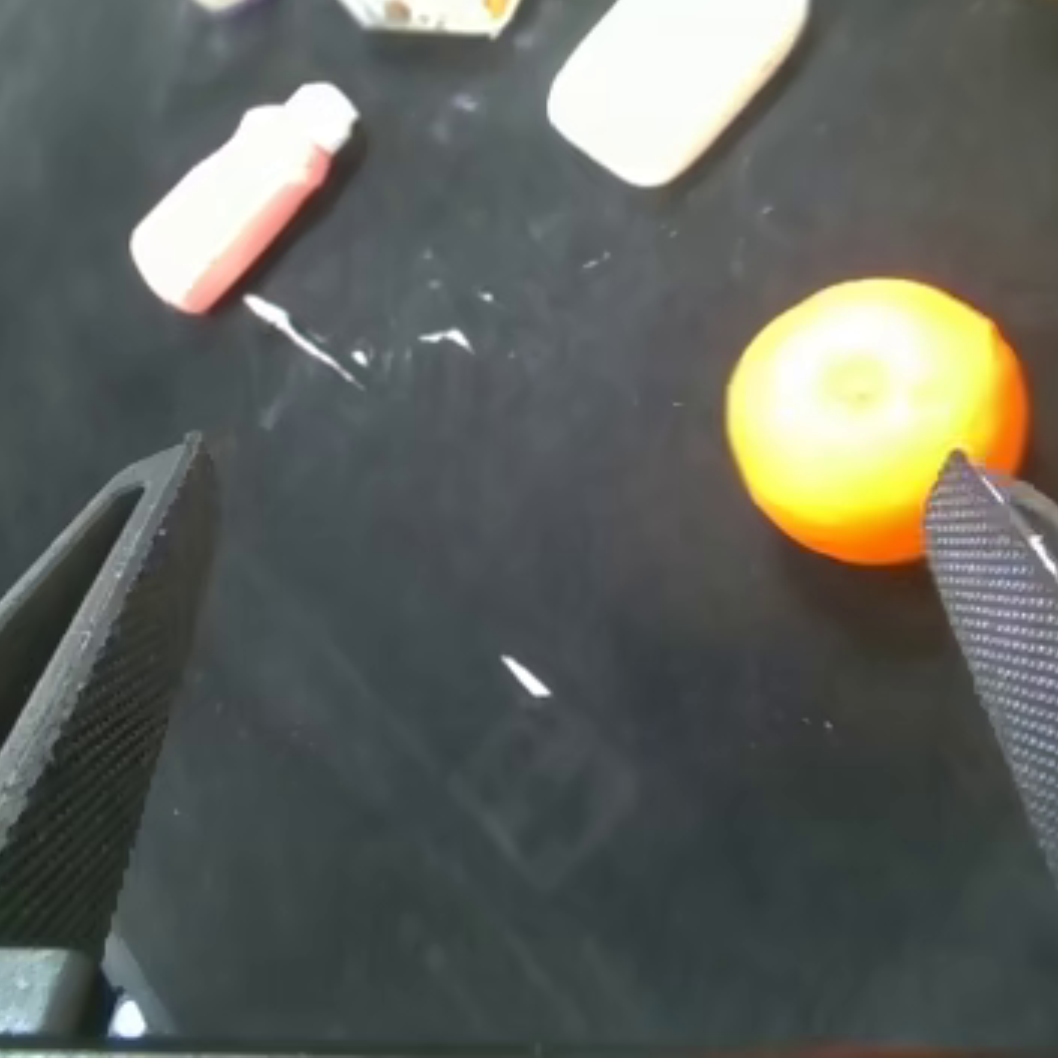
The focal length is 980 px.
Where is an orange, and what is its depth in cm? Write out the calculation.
Position in the image: (873, 413)
Opposite edges: (764, 510), (985, 316)
Size in pixels = √((985 − 764)² + (510 − 316)²) = 294 px
Physical size ≈ 7.2 cm
Depth = focal length × physical size / size in pixels = 980 × 7.2 / 294 = 24.0 cm
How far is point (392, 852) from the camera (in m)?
0.329
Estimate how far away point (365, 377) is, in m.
0.388
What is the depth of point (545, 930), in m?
0.297
